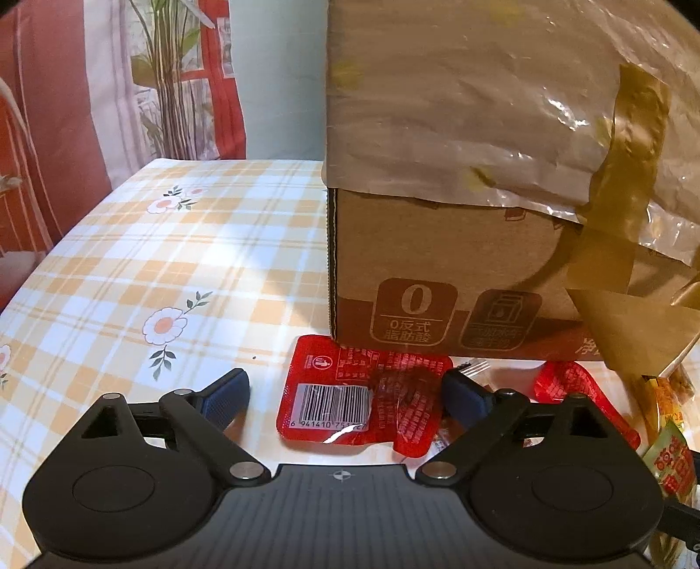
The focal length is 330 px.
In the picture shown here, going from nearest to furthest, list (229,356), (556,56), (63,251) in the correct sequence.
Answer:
1. (556,56)
2. (229,356)
3. (63,251)

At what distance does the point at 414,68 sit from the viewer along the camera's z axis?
7.7cm

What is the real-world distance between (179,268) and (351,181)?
0.169 metres

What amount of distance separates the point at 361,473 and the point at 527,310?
4.60 inches

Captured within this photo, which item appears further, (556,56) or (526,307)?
(526,307)

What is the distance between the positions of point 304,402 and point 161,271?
0.154 metres

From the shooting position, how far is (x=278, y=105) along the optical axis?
0.949 m

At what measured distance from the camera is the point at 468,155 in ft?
0.306

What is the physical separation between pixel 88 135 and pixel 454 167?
0.448m

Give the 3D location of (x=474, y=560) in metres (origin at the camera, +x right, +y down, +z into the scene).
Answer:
(0.020, 0.041, 0.035)

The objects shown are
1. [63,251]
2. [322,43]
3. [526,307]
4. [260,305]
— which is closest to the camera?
[526,307]

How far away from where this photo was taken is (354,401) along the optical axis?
0.476 ft

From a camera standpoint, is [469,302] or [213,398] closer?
[213,398]

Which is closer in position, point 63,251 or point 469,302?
point 469,302

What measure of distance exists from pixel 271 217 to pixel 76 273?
0.607 ft

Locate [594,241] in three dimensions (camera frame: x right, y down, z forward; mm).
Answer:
(101, -22, 101)

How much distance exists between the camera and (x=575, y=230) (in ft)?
0.337

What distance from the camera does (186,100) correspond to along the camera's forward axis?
460 millimetres

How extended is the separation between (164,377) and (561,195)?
20.2 centimetres

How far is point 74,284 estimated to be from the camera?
0.205 m

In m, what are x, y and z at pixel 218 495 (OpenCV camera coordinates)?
(-0.024, 0.039, 0.052)

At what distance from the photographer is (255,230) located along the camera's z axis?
25.4cm

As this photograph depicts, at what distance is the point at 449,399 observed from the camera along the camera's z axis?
12.8 centimetres
